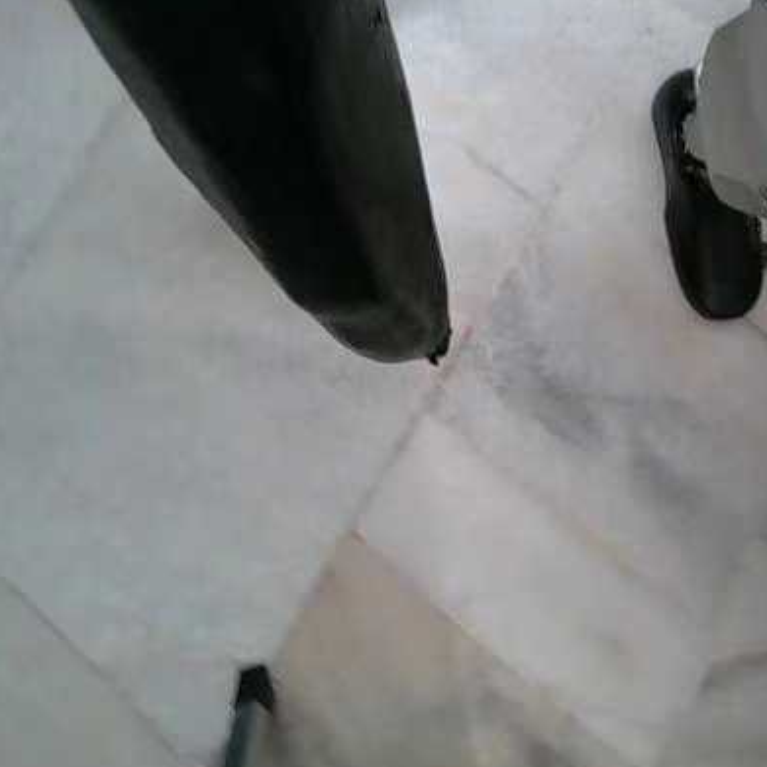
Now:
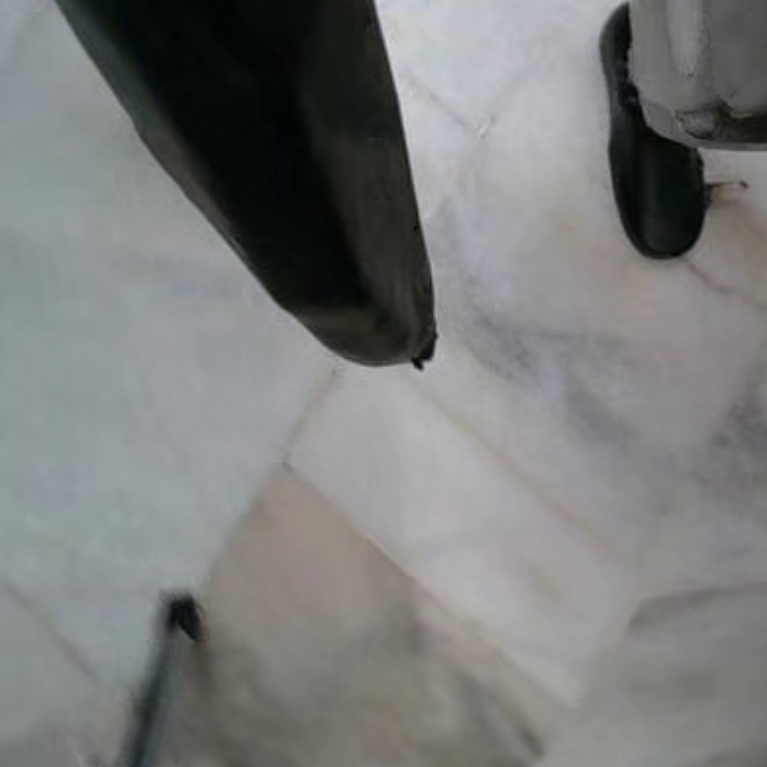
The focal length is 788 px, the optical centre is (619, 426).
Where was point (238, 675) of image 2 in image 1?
[311, 746]
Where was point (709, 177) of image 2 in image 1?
[766, 237]
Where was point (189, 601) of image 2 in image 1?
[262, 671]
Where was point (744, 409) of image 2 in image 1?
out of view
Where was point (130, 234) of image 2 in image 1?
[204, 313]
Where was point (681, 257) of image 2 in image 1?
[742, 317]
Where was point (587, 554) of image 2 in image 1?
[656, 616]
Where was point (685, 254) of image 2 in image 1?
[746, 313]
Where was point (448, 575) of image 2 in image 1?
[518, 641]
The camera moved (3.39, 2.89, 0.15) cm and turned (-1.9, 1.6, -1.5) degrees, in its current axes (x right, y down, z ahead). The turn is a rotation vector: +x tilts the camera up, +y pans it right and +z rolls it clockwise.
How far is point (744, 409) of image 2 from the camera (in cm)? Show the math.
In image 1: out of view, so can't triangulate
Depth by eye ≈ 63.8 cm
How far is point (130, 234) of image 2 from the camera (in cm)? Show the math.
In image 1: (204, 313)
Lens distortion: small
Corrected for the turn = (204, 313) rotated by (1.9, -1.6, 1.5) degrees = (177, 273)
Shift in x = 177 - 130 = 47 px
Pixels from centre = 177 - 619 = -442 px
Depth = (focal length × move right - pixels from centre × move ahead) / shift = (788 × 3.39 - (-442) × 0.15) / 47 = (2671.32 - (-66.3)) / 47 = 2737.62 / 47 = 58.2 cm
